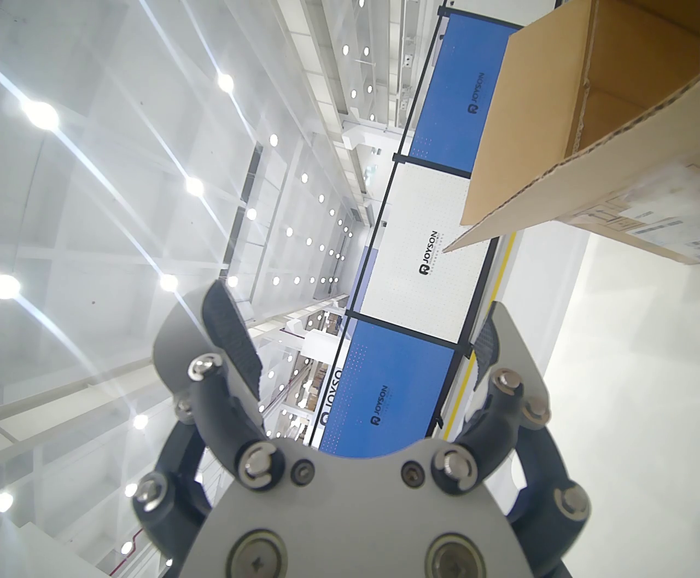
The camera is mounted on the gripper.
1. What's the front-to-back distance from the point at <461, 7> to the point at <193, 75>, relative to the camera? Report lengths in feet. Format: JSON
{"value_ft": 11.4}
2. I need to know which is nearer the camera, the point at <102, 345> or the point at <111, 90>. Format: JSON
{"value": "point at <111, 90>"}
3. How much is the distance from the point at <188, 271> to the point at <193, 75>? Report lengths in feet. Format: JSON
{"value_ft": 16.3}
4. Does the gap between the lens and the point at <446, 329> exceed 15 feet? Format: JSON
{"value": false}
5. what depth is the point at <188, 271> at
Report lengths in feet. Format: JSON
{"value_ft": 25.1}
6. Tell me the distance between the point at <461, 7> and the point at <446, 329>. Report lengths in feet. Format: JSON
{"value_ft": 9.7}
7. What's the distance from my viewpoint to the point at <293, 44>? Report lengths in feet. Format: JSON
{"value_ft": 25.2}
